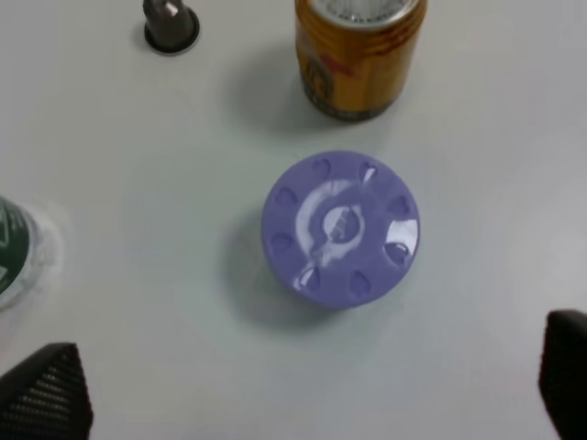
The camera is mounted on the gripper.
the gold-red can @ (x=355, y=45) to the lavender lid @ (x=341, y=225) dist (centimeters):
8.6
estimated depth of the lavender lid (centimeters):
26.2
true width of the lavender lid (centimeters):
7.5
